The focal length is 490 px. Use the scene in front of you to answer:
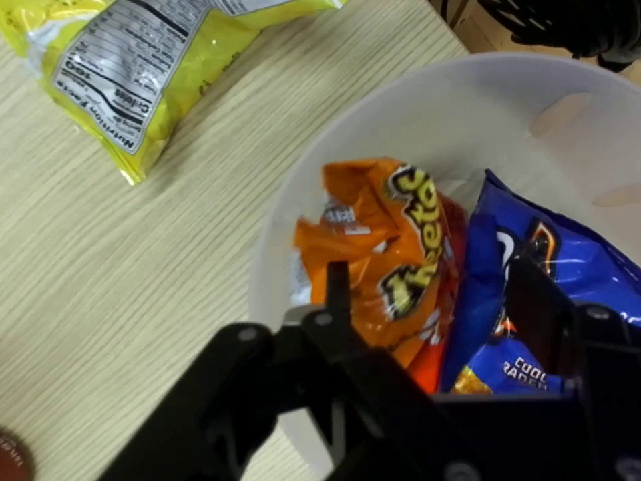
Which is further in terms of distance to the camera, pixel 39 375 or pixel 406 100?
pixel 39 375

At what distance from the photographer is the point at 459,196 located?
271mm

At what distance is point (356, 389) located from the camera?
0.295 ft

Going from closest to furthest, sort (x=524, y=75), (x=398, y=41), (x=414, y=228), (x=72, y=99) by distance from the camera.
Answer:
(x=414, y=228) < (x=524, y=75) < (x=72, y=99) < (x=398, y=41)

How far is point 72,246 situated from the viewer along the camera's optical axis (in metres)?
0.282

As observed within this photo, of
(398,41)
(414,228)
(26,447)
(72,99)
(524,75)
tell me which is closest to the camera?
(414,228)

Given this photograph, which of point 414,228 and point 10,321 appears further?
point 10,321

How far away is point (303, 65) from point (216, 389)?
21.2 cm

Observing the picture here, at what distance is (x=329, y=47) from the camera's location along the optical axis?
26.8cm

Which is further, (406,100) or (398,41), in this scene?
(398,41)

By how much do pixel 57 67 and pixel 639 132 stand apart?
0.254 m

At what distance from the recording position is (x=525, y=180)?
26.6cm

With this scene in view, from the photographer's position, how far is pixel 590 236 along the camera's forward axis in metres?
0.201

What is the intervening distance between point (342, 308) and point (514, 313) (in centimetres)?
6.6

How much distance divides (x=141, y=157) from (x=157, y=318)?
9.5 centimetres

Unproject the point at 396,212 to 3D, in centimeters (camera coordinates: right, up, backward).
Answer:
(2.9, 1.1, -18.6)

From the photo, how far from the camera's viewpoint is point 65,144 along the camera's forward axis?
0.905 feet

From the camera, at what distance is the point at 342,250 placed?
18.2 centimetres

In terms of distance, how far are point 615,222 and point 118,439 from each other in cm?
30.5

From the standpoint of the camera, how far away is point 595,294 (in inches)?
7.69

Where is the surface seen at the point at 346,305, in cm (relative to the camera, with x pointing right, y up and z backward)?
(0.7, -1.8, -13.3)

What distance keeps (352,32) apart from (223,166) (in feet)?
0.334

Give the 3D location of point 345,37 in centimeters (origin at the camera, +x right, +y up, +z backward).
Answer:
(1.4, 11.1, -26.7)
